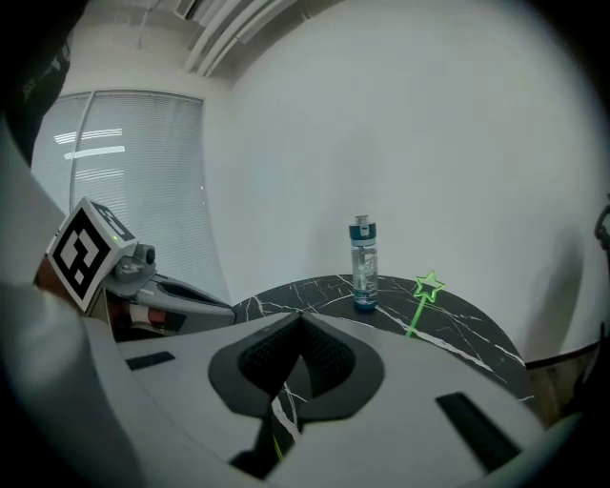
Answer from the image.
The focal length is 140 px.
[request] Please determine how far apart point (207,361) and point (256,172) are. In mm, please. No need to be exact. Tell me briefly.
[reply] I'd say 1005 mm.
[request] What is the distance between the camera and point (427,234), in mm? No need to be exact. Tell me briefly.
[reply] The camera is 497 mm from point (427,234).
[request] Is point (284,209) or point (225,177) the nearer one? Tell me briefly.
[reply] Pretty sure it's point (284,209).
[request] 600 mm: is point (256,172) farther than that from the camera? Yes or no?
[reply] Yes
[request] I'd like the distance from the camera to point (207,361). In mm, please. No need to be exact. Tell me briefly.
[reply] The depth is 38 mm.
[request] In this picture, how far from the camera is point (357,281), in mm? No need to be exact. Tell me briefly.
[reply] Roughly 375 mm.
